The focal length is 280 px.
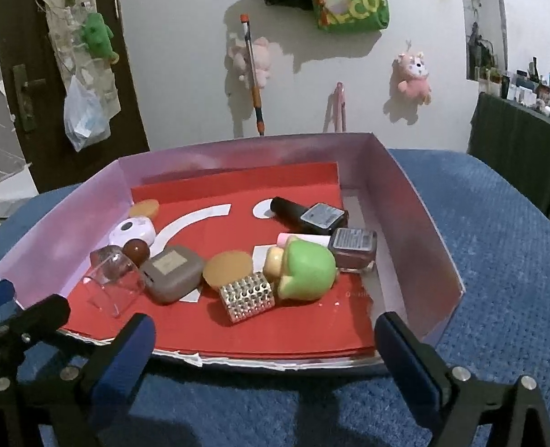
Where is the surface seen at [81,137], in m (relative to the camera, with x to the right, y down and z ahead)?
(-0.716, -0.333, 0.819)

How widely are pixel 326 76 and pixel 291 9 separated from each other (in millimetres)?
364

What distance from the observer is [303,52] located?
3.634ft

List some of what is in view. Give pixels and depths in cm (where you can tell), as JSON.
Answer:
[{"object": "taupe case", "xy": [172, 274], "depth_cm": 19.2}, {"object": "orange disc", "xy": [229, 269], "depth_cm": 19.4}, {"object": "pink-walled box", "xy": [422, 217], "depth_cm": 14.5}, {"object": "blue cloth", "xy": [513, 249]}, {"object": "dark door", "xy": [36, 58]}, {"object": "green toy", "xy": [306, 269], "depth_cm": 16.7}]

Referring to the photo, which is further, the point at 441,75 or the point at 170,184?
the point at 441,75

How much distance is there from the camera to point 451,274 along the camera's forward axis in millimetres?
103

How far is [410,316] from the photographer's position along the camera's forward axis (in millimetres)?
156

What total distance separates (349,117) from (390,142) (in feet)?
0.814

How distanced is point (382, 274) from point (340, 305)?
0.149ft

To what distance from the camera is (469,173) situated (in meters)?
0.330

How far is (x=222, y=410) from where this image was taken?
124 mm

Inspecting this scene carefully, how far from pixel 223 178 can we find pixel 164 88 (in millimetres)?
1269

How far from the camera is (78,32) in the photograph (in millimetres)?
729

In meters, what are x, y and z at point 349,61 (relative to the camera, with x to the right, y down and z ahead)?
(0.349, -0.755, 1.101)

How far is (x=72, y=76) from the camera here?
76.7 centimetres

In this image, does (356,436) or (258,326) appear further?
(258,326)

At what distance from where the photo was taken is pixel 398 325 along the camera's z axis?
0.306 feet

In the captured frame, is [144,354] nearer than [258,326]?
Yes
